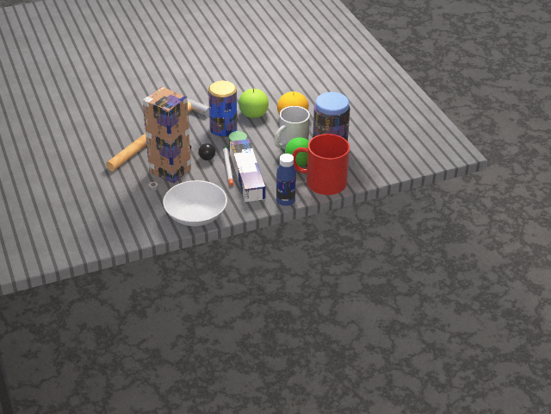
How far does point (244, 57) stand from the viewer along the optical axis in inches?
101.63

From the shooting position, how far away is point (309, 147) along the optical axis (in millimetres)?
2115

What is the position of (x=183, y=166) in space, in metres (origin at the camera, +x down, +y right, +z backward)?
(-0.093, -0.208, -2.180)

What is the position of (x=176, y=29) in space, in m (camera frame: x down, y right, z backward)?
(-0.494, -0.275, -2.686)

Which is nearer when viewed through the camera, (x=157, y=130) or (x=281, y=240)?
(x=157, y=130)

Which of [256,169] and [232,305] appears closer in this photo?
[256,169]

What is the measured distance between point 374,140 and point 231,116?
347 mm

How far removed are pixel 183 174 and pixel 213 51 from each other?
53.7 centimetres

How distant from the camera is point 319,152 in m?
2.18

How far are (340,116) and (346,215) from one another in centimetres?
121.1

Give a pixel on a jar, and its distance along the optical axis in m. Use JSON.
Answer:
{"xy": [331, 115], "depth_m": 2.159}

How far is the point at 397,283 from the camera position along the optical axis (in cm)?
309.8

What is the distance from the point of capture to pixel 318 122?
2183mm

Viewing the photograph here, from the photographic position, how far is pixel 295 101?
2309 millimetres

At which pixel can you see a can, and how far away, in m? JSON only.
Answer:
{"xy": [222, 108], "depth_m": 2.249}

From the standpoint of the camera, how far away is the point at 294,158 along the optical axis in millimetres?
2150

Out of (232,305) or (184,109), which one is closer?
(184,109)

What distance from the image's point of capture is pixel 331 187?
7.008 feet

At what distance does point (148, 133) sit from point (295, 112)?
14.44 inches
